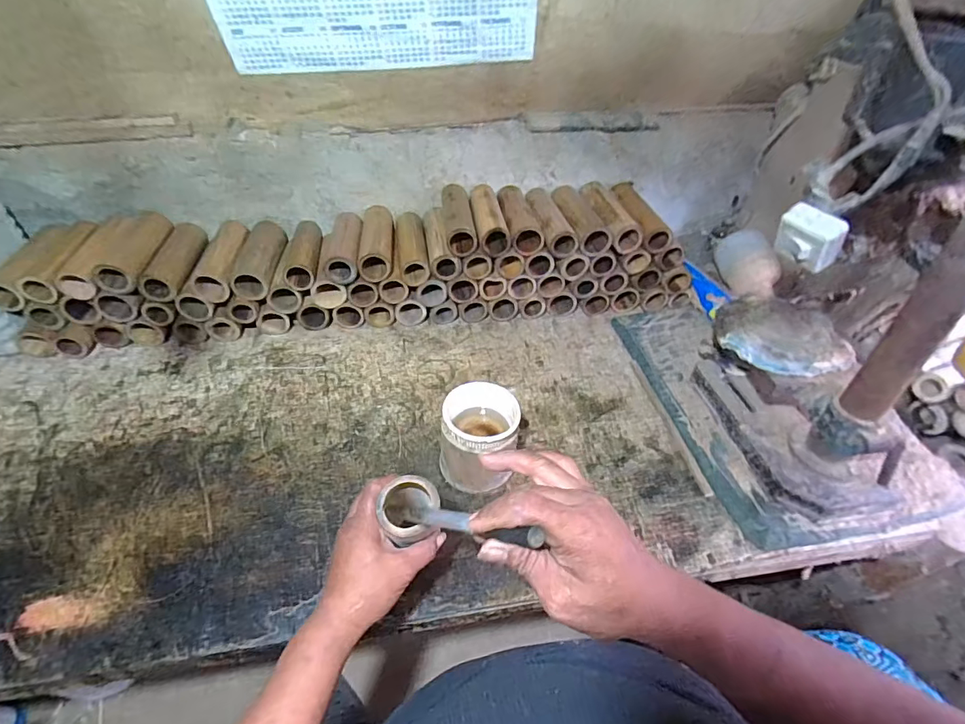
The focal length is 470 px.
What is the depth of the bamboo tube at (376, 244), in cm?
84.7
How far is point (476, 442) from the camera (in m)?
0.571
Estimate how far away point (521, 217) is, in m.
0.825
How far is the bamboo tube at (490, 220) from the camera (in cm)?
83.8
